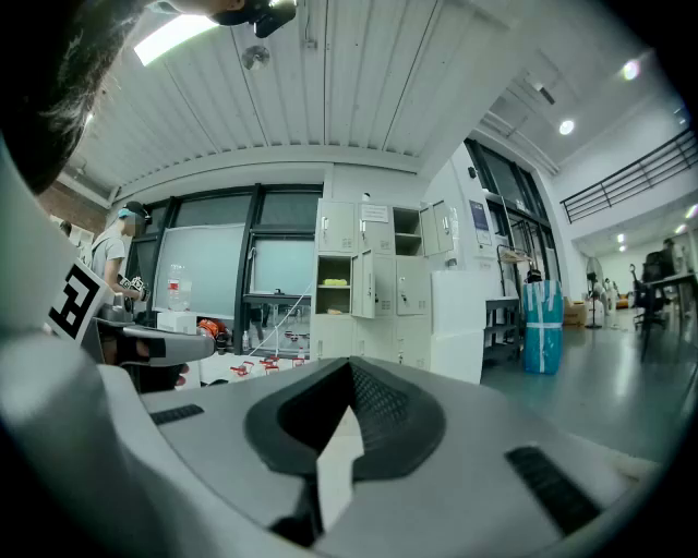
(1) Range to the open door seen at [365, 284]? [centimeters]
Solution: 100cm
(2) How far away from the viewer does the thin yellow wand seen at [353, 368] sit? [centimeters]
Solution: Not found
